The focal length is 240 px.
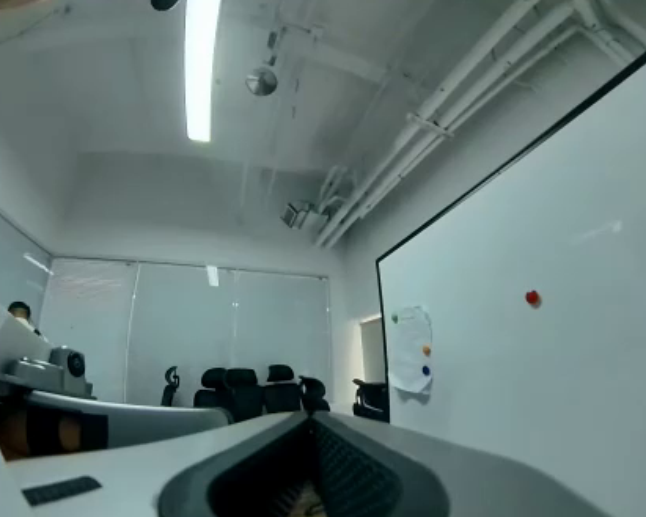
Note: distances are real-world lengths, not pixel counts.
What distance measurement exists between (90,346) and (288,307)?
2.287m

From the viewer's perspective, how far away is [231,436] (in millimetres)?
70

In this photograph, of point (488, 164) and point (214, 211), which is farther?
point (214, 211)

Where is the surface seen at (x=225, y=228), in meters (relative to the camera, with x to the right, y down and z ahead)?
(-1.172, -0.386, 2.774)

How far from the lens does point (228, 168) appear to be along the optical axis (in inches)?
119.26

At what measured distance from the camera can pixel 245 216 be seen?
2.934 m

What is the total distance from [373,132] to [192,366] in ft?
9.881

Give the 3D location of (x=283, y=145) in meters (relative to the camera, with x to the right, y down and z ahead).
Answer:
(-0.434, -1.308, 2.649)

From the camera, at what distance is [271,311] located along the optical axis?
2.619m

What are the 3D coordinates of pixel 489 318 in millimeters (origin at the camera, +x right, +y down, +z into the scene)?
(409, 132, 506)

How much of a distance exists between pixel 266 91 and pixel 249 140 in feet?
4.430

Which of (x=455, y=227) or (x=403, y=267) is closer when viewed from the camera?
(x=455, y=227)

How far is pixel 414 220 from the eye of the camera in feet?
6.919

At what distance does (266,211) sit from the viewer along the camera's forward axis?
305.6 cm

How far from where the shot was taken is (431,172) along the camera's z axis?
192.7 cm

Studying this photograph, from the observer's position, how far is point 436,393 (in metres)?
0.608

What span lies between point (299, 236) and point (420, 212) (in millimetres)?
1572

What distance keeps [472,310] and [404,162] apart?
5.274ft

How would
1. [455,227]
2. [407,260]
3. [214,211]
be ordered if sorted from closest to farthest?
[455,227] → [407,260] → [214,211]

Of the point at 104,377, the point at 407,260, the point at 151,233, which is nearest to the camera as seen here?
the point at 407,260

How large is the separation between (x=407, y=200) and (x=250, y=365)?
90.92 inches

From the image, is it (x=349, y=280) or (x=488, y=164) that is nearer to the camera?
(x=488, y=164)

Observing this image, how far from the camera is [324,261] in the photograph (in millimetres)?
3085
